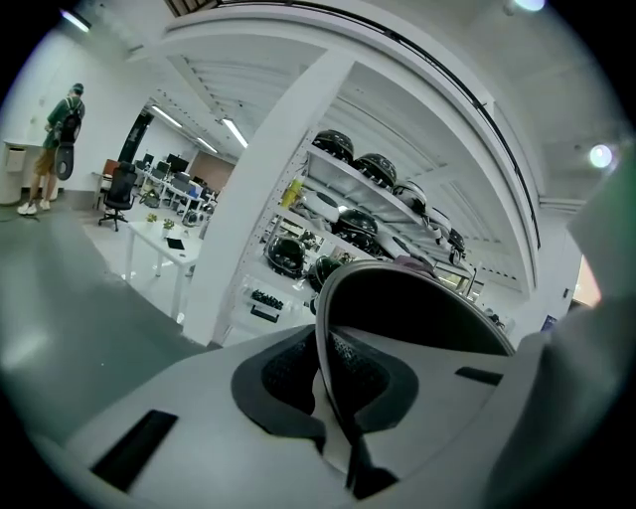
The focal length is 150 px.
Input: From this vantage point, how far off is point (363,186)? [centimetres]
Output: about 94.3 cm
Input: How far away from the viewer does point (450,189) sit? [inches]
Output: about 65.6 in
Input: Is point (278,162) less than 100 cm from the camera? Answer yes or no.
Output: yes
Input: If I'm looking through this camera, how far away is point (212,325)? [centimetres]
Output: about 88.6 cm
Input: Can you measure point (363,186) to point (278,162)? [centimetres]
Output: about 56.2 cm
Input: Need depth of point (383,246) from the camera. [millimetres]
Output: about 1044 mm
